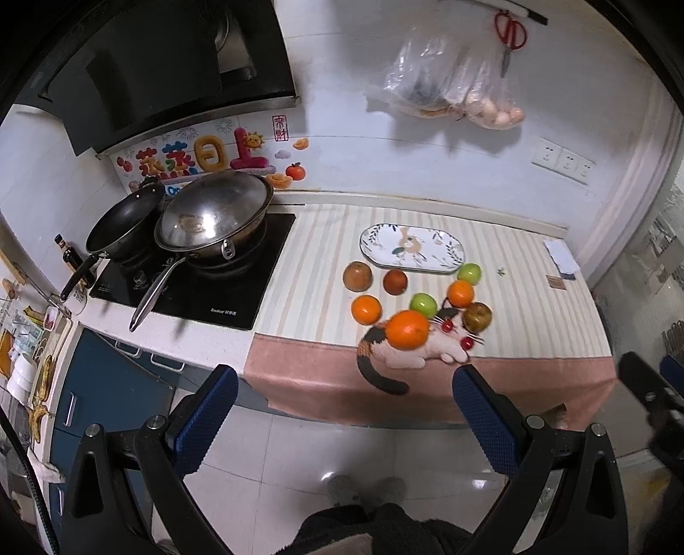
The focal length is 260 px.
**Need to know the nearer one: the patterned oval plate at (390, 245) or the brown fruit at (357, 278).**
brown fruit

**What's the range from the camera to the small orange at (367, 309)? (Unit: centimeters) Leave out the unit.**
51.1

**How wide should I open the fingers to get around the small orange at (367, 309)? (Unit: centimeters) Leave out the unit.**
6.0

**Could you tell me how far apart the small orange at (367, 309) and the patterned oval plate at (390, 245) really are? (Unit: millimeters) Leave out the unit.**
232

